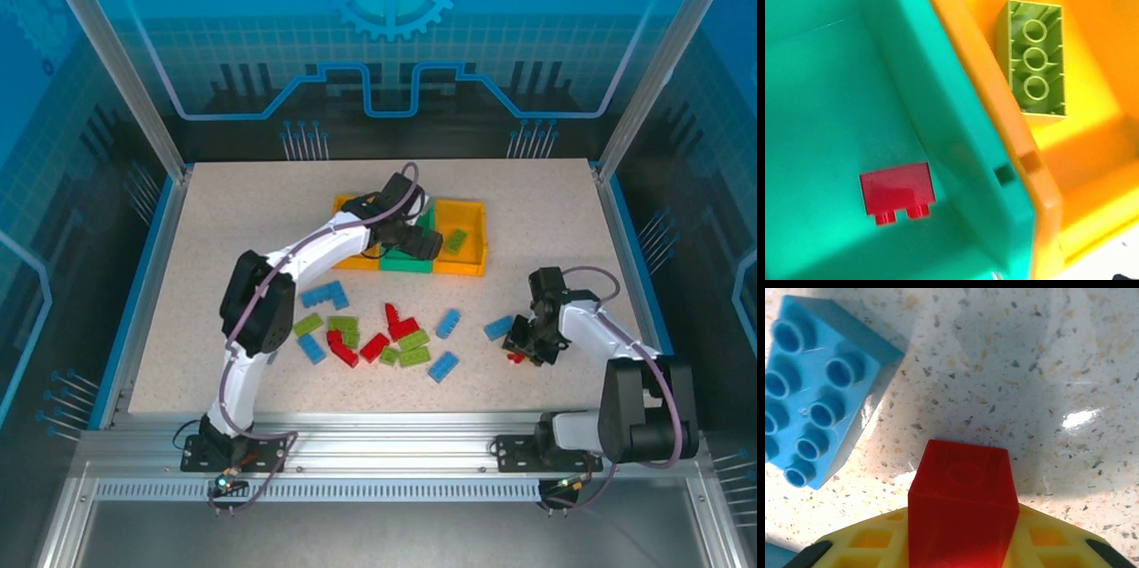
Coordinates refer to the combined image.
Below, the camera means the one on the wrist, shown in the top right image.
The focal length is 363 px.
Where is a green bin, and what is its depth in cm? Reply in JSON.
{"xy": [774, 81], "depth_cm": 19.2}
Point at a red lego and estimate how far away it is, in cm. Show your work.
Location: (898, 194)
Endpoints: (863, 201), (933, 188)
Apparent size = √((933 − 863)² + (201 − 188)²) = 71 px
True size ≈ 3.1 cm
Depth = focal length × true size / apparent size = 363 × 3.1 / 71 = 15.8 cm
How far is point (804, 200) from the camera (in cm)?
18.6
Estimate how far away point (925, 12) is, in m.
0.13
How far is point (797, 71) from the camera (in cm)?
19.4
